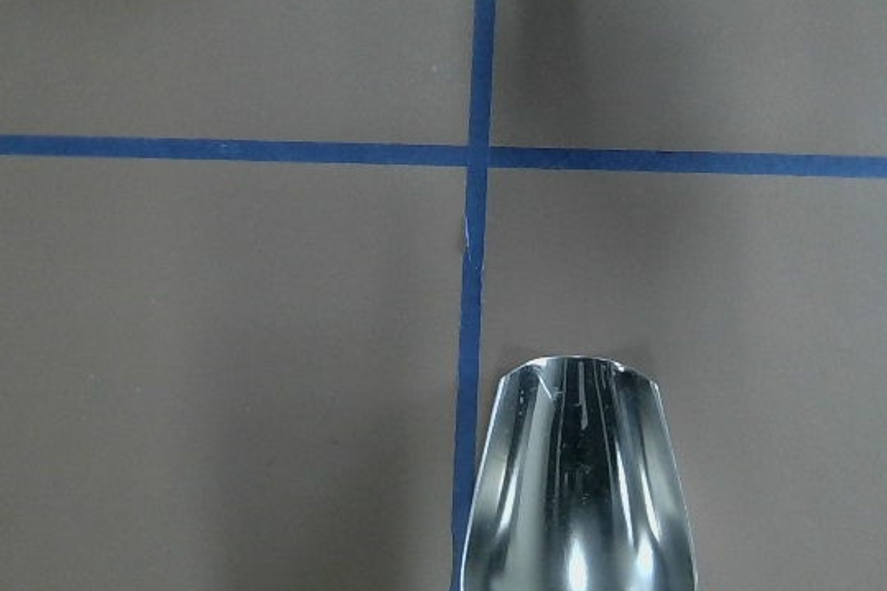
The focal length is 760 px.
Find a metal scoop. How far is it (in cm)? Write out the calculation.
Location: (580, 537)
Edge pixels: (461, 561), (693, 561)
Apparent span = 693 − 461 = 232 px
True span ≈ 10.3 cm
Distance from the camera = focal length × true span / apparent span = 760 × 10.3 / 232 = 33.7 cm
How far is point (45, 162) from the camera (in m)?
0.372
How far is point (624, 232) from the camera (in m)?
0.361
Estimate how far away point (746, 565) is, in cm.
35.4
